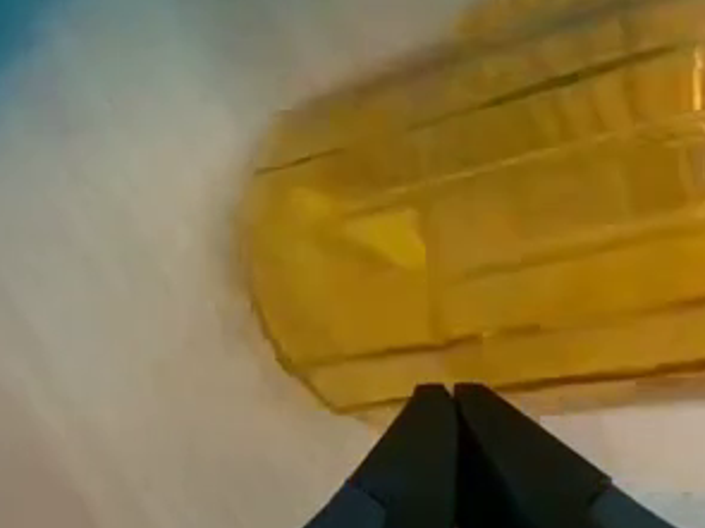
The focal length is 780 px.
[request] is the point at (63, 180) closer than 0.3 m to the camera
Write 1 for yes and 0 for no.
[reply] 1
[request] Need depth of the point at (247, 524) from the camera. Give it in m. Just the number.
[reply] 0.137
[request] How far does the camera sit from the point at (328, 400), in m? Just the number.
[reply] 0.141
